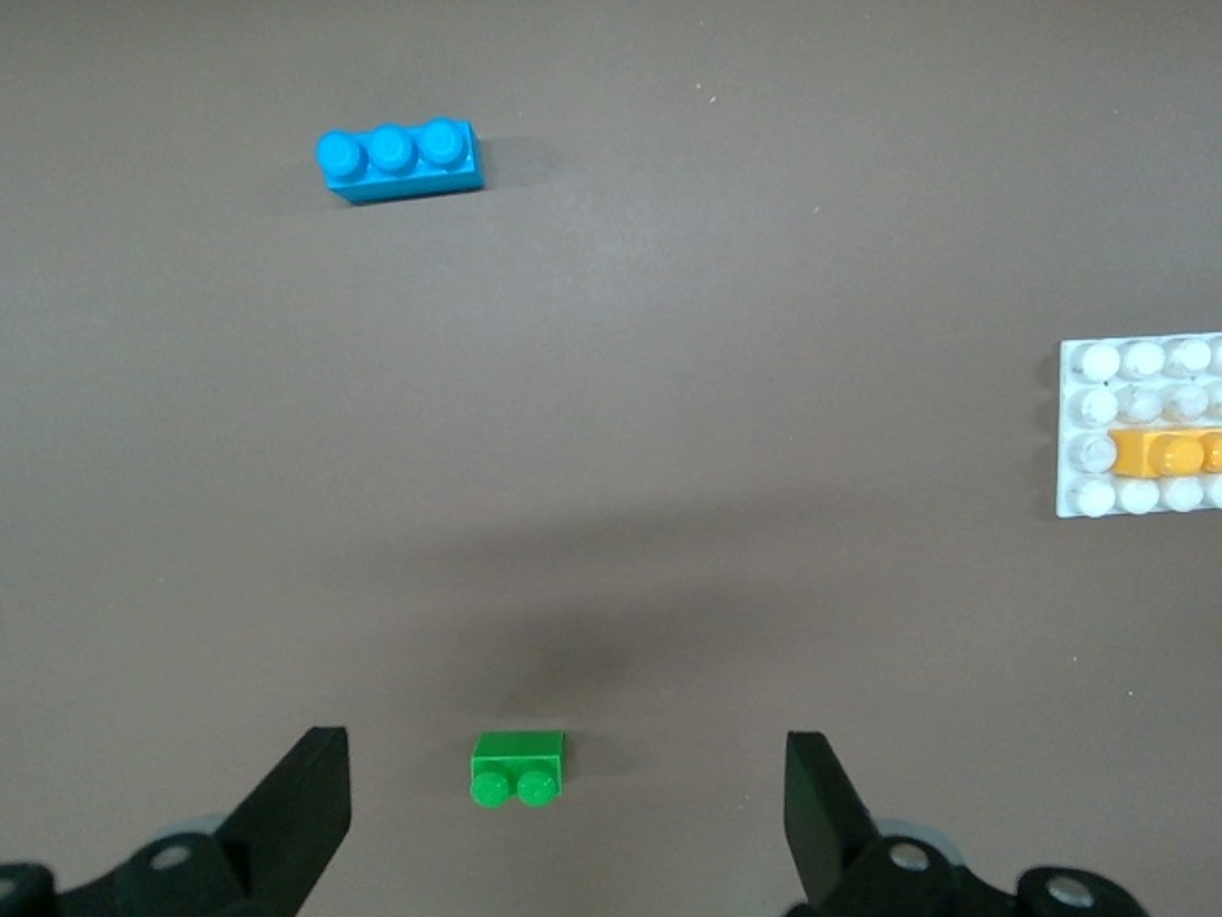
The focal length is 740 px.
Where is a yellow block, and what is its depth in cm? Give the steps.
Location: (1148, 453)
Endpoints: (1165, 428), (1167, 476)
Size in pixels = sqrt((1167 - 1165)^2 + (476 - 428)^2) = 48 px
Physical size: about 3.2 cm
Distance from the camera = focal length * physical size / size in pixels = 740 * 3.2 / 48 = 49.3 cm
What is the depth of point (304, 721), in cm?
55.0
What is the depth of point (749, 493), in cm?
53.3
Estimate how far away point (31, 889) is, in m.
0.099
